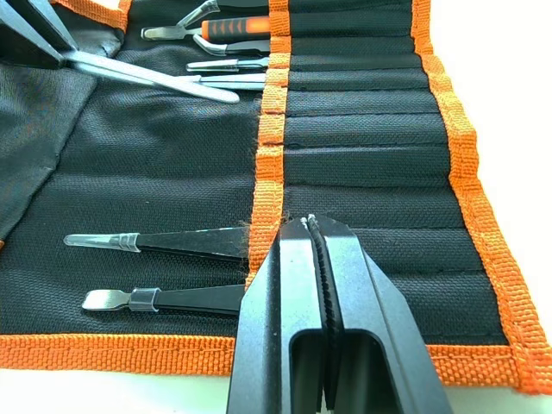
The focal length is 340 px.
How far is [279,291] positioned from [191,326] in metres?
0.042

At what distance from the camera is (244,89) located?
149 millimetres

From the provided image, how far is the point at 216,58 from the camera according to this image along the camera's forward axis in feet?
0.544

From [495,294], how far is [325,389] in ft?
0.198

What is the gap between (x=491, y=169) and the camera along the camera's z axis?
0.120 meters

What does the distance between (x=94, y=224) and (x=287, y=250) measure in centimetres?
7.7

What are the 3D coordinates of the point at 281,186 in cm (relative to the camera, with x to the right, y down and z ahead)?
(0.2, -0.7, 11.8)

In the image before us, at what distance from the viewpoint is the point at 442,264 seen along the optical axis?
10.0 cm

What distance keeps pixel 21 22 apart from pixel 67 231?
7.9cm

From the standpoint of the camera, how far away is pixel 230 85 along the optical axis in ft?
0.496

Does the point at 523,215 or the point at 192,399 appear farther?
the point at 523,215

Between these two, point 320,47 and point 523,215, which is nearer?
point 523,215

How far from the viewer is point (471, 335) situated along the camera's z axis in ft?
0.292

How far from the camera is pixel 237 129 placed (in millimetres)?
132

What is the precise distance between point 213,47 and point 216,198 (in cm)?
9.1

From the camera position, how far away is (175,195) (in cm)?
12.0

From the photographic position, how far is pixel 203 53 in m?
0.170

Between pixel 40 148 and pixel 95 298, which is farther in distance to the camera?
pixel 40 148

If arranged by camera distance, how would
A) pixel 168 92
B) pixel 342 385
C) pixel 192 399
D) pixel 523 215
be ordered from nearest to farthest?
pixel 342 385 → pixel 192 399 → pixel 523 215 → pixel 168 92

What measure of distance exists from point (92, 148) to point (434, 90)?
142 mm

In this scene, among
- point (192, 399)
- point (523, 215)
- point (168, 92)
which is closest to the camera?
point (192, 399)

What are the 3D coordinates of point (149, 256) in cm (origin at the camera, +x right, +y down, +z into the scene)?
(-4.1, 1.6, 10.9)

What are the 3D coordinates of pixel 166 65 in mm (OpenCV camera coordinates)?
(-54, -69, 165)
